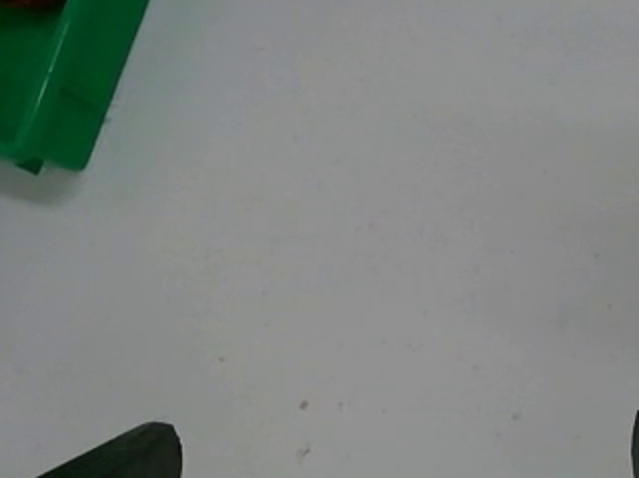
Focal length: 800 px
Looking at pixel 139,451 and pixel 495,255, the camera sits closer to pixel 139,451.
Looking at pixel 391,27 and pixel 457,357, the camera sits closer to pixel 457,357.
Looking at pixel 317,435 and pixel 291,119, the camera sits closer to pixel 317,435.
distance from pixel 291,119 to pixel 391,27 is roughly 86 mm
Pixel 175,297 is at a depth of 533 mm.
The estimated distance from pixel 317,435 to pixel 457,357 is 93 mm.
